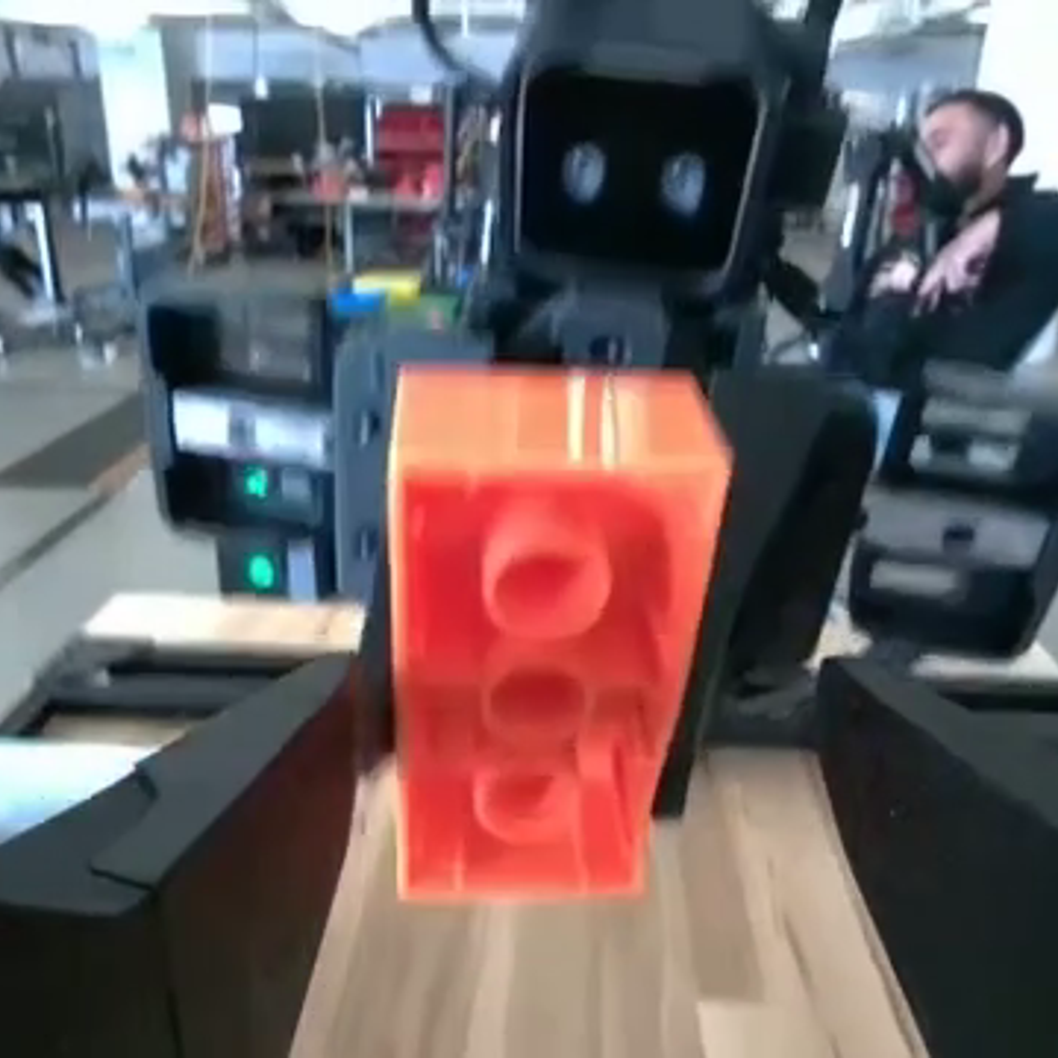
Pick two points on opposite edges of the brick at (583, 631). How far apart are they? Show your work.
True size ≈ 3.1 cm
Edge pixels: (389, 631), (695, 631)
Size in the image = 695 - 389 = 306 px
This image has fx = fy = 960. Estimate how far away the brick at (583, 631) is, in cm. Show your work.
Distance from the camera = focal length * true size / size in the image = 960 * 3.1 / 306 = 9.7 cm
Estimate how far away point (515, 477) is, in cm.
8.7
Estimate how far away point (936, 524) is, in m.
0.203
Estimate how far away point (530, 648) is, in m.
0.099
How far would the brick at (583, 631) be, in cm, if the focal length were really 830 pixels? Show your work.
Distance from the camera = focal length * true size / size in the image = 830 * 3.1 / 306 = 8.4 cm
